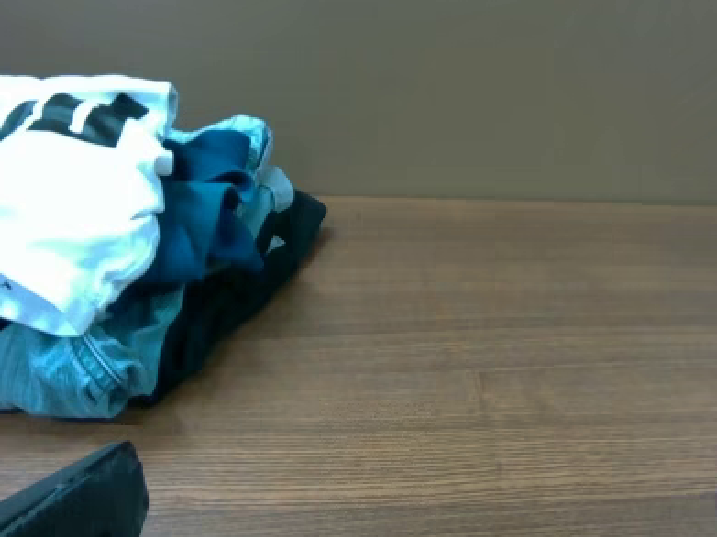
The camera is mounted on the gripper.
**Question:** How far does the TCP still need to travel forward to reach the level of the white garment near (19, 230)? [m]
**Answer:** Roughly 0.193 m.

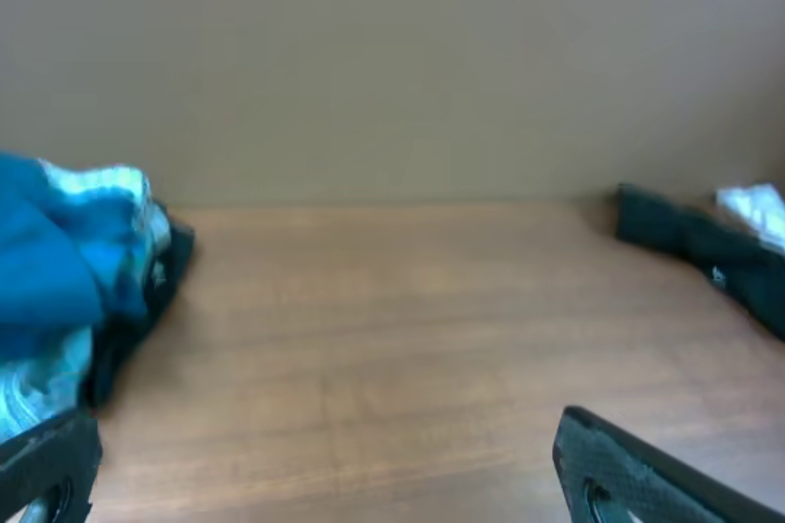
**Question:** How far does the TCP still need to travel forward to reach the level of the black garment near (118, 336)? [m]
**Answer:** Roughly 0.253 m.

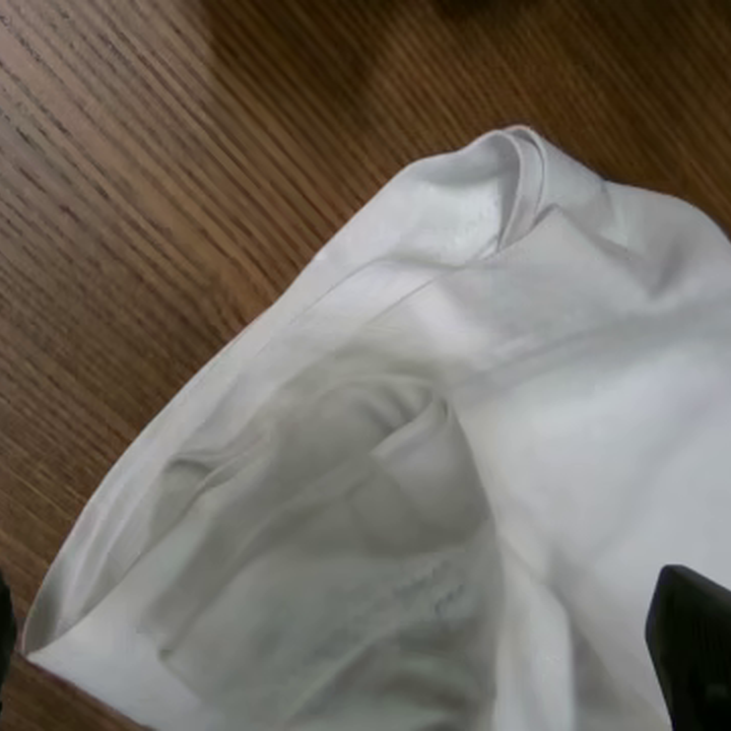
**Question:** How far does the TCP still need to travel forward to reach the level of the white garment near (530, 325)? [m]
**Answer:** Roughly 0.062 m.

